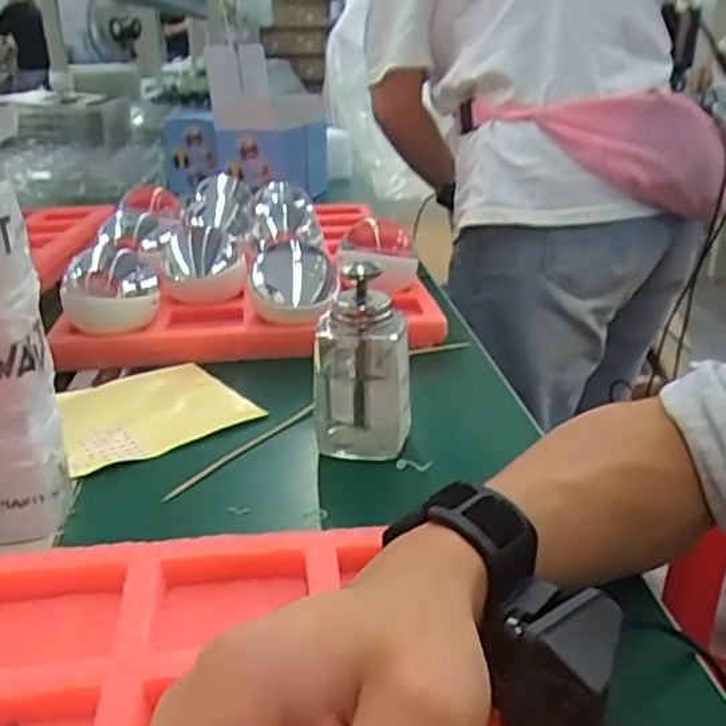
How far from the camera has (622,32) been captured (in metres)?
0.898

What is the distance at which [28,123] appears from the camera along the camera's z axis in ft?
5.157

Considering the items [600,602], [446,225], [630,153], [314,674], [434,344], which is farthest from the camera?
[446,225]

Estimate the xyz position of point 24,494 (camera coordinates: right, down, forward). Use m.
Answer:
(-0.175, 0.068, 0.388)

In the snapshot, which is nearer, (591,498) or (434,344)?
(591,498)

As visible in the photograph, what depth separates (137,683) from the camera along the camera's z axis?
0.277m

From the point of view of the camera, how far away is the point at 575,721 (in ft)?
0.737

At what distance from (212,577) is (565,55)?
2.467 feet

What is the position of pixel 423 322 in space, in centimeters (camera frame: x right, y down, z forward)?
(5.2, -3.5, 63.5)

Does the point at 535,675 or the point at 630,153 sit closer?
the point at 535,675

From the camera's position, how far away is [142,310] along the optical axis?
2.041 ft

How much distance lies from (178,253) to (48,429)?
295 mm

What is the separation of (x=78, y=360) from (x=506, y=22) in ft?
2.050

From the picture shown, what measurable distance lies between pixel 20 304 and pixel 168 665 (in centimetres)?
18.4

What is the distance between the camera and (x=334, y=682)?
0.175 meters

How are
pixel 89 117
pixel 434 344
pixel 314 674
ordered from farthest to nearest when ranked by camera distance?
pixel 89 117 → pixel 434 344 → pixel 314 674

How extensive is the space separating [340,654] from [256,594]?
0.175 m

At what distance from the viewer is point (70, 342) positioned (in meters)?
0.600

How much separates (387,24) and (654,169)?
406 millimetres

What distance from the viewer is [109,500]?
18.14 inches

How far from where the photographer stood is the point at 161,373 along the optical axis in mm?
601

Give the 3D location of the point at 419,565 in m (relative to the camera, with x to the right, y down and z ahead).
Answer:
(0.018, 0.064, 0.235)
